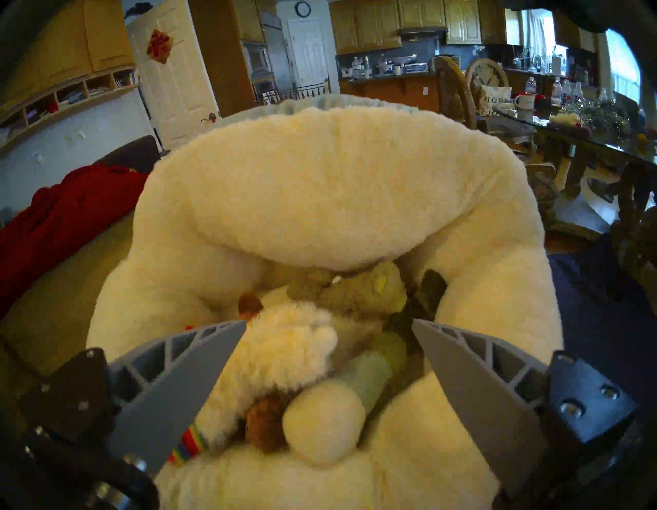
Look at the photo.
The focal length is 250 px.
[INFO] farther object (the point at x=183, y=388 | the point at x=426, y=101): The point at x=426, y=101
[INFO] depth at the point at x=436, y=70: 111.1 cm
[INFO] nearer the camera, the point at x=252, y=147 or the point at x=91, y=242: The point at x=252, y=147
[INFO] camera range to the point at x=343, y=331: 29.6 cm
[INFO] the point at x=172, y=429 depth value: 6.3 cm
